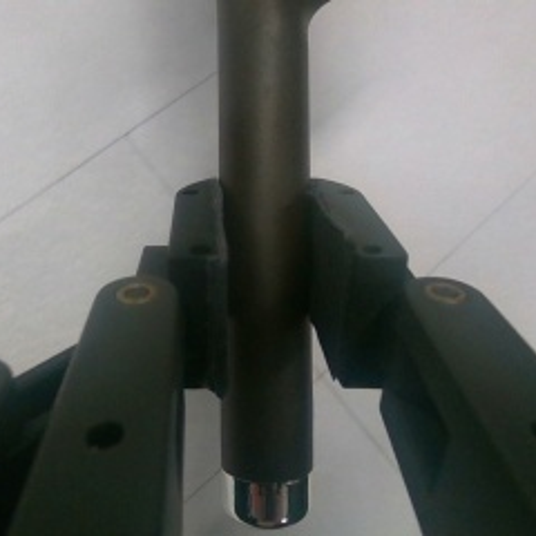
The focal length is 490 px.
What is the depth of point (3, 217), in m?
0.14
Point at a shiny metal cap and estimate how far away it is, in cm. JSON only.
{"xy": [266, 503], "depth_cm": 10.2}
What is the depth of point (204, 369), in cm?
8.6
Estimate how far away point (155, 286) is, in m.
0.08
